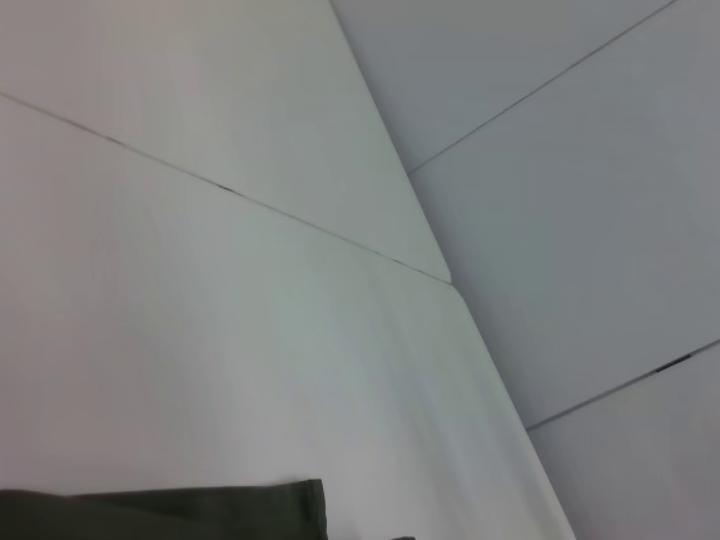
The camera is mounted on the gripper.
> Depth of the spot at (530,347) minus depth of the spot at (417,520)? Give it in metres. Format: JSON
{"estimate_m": 0.371}
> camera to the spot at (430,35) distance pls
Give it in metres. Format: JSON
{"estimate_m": 1.048}
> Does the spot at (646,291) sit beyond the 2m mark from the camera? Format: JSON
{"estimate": false}
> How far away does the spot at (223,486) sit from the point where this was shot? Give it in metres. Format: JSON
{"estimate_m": 0.384}
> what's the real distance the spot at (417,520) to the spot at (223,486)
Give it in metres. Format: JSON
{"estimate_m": 0.218}
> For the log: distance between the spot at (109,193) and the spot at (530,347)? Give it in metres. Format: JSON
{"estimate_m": 0.614}
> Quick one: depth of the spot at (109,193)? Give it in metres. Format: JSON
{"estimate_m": 0.444}
